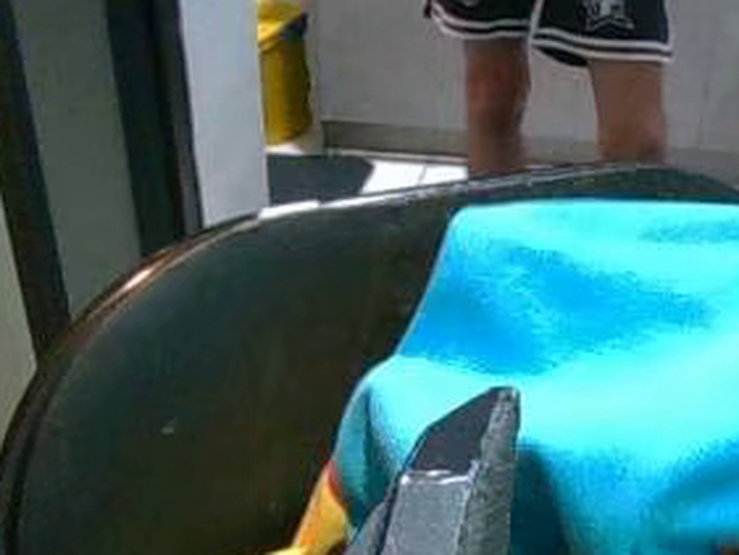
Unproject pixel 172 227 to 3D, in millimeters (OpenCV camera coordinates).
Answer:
(-169, -44, 996)

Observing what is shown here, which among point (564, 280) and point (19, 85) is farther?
point (19, 85)

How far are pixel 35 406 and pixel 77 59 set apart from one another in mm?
539

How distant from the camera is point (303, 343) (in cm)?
43.7

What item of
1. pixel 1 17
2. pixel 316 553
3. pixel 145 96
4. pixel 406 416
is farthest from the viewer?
pixel 145 96

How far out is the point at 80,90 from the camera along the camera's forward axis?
89.8 cm

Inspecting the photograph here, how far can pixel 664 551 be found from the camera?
0.172m

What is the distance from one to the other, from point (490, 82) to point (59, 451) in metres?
0.900

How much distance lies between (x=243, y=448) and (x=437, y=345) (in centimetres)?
19.6

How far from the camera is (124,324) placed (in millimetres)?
417

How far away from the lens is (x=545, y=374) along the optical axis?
227 mm

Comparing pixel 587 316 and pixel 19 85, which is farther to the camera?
pixel 19 85

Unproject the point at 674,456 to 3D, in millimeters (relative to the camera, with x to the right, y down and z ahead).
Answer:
(50, 29, 170)

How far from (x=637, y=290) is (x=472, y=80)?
104.0 cm

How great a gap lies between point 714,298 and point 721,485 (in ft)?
0.206

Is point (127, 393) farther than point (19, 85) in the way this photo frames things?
No

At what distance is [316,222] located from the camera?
0.440 m

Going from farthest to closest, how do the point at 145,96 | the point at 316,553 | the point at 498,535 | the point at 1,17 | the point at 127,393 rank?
1. the point at 145,96
2. the point at 1,17
3. the point at 127,393
4. the point at 316,553
5. the point at 498,535

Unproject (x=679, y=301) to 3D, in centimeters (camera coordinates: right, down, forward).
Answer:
(6.7, 0.5, 22.5)

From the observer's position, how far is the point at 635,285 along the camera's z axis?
0.751 feet

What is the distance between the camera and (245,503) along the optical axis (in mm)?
434

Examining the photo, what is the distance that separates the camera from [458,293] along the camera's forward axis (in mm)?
250

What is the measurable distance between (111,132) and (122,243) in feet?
0.309
